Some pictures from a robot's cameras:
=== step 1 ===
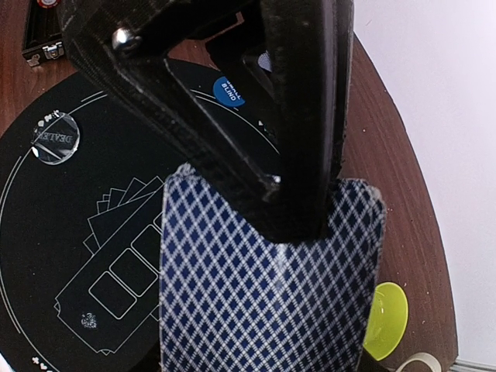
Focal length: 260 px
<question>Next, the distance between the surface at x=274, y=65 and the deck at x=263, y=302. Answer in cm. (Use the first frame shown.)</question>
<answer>5cm.</answer>
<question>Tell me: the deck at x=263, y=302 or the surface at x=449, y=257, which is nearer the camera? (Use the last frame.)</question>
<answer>The deck at x=263, y=302.</answer>
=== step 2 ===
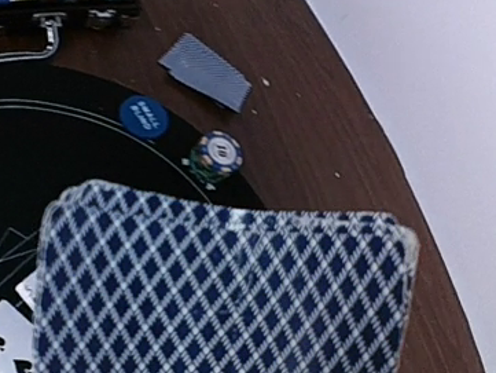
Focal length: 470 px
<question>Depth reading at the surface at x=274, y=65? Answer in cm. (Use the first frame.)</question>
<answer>4cm.</answer>
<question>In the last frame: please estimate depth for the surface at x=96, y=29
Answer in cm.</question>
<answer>46cm.</answer>
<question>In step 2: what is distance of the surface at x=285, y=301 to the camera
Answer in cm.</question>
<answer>7cm.</answer>
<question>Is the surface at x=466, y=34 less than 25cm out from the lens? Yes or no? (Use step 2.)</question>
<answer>No.</answer>
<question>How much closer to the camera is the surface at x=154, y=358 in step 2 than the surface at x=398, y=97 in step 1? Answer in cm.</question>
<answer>41cm.</answer>
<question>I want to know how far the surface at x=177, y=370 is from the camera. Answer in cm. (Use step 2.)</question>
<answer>6cm.</answer>
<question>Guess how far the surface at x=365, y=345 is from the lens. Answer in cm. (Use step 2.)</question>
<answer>6cm.</answer>
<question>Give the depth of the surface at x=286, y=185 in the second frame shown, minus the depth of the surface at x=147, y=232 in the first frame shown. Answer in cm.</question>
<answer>23cm.</answer>
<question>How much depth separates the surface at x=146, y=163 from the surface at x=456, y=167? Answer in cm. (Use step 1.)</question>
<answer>12cm.</answer>
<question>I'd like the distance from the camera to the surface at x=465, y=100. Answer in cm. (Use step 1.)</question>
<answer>35cm.</answer>
